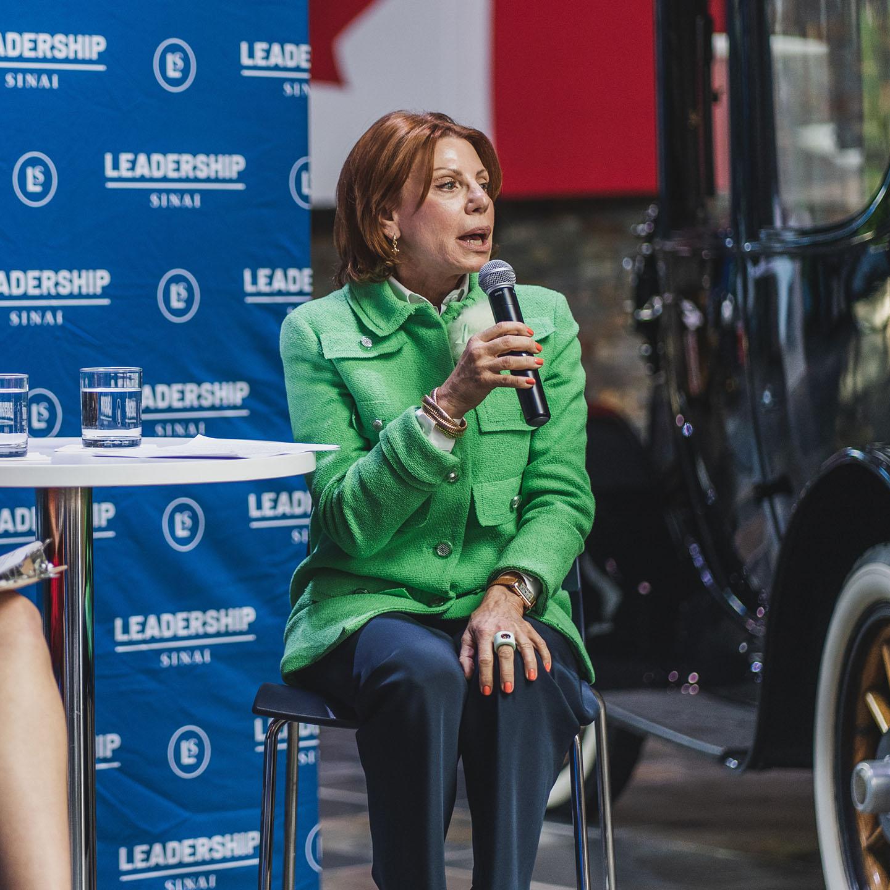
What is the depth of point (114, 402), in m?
4.35
